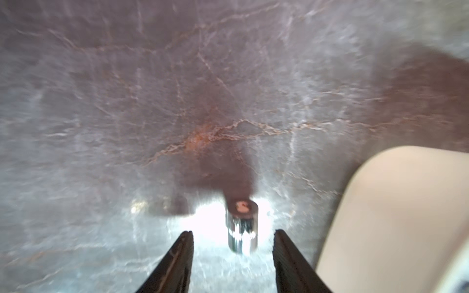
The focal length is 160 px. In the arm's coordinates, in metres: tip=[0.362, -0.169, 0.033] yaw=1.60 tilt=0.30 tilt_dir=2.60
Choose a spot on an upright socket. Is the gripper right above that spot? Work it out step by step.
Upright socket: pixel (242, 225)
Where the gripper would land: (231, 234)
Error right in the picture ~ 0.005 m
Error up in the picture ~ 0.006 m
Picture right, in the arm's axes = (cos(yaw), sin(yaw)) = (cos(1.60), sin(1.60)) = (-0.029, 1.000)
Picture up, in the arm's axes = (-sin(yaw), cos(yaw)) = (-1.000, -0.029)
Move = error right * picture right + error up * picture up = 0.005 * (-0.029, 1.000) + 0.006 * (-1.000, -0.029) = (-0.006, 0.005) m
New position = tip + move = (0.362, -0.169) + (-0.006, 0.005) = (0.356, -0.164) m
Length of the move = sqrt((-0.006)**2 + 0.005**2) = 0.008 m
Lined up (within 0.02 m)? 0.008 < 0.02, so yes
